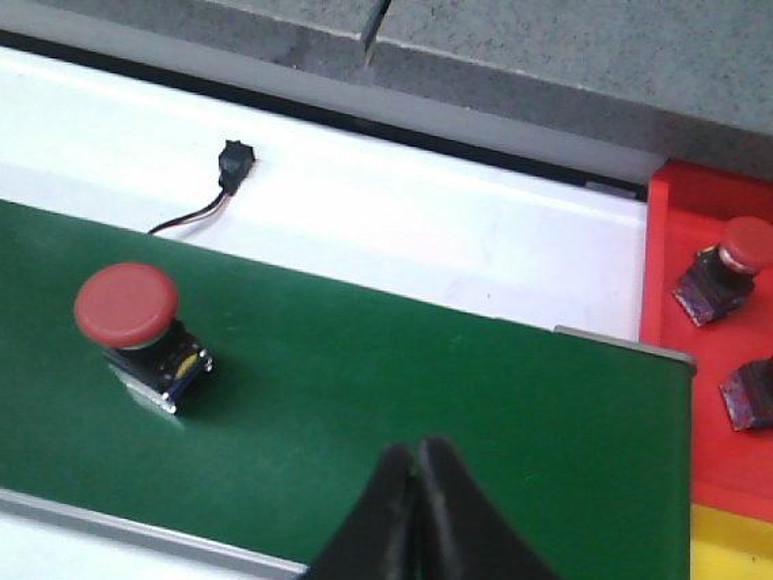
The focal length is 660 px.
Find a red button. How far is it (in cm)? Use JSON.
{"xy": [125, 304], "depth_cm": 26.5}
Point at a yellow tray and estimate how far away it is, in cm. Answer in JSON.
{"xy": [754, 564], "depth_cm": 37.4}
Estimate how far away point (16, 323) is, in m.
0.34
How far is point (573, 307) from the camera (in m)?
0.45
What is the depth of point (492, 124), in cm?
48.2
